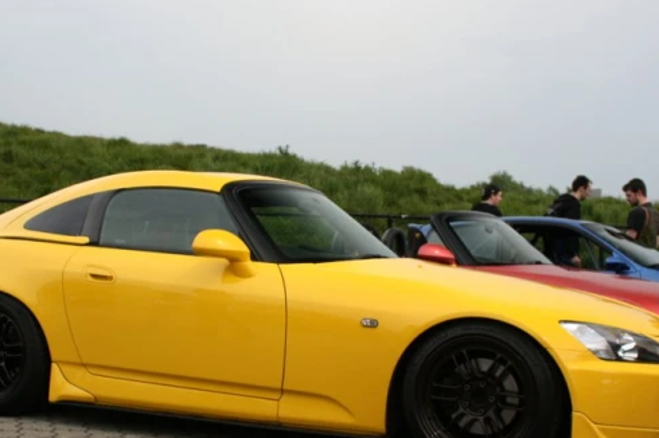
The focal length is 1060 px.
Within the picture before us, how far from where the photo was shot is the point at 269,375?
5307 mm

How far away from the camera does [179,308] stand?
554 cm

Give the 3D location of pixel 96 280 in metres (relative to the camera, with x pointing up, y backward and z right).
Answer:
(-0.34, -5.82, -1.29)

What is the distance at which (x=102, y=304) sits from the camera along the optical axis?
578 cm

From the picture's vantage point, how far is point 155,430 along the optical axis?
5914 mm

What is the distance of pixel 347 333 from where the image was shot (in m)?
5.17

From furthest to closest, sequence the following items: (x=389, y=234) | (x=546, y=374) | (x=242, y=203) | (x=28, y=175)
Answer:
(x=28, y=175)
(x=389, y=234)
(x=242, y=203)
(x=546, y=374)

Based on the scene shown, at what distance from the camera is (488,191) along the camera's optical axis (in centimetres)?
1373

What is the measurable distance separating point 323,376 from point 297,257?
0.71 meters

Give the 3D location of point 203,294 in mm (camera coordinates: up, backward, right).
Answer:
(-396, -5493, -655)

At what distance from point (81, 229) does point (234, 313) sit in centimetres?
130

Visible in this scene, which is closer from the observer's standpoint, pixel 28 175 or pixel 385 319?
pixel 385 319

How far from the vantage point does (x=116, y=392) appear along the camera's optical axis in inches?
226

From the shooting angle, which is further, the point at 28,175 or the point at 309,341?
the point at 28,175

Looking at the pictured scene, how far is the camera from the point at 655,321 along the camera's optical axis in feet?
17.7

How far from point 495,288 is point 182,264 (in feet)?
5.46

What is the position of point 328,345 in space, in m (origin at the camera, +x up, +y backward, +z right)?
(-0.63, -5.20, 0.00)

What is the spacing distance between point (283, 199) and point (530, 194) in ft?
78.2

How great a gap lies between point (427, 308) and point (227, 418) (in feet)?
4.03

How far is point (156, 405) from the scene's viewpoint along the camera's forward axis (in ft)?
18.5

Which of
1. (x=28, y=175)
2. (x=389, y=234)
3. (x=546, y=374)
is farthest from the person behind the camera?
(x=28, y=175)

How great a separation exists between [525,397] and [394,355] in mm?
650

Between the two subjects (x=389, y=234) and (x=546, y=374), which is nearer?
(x=546, y=374)
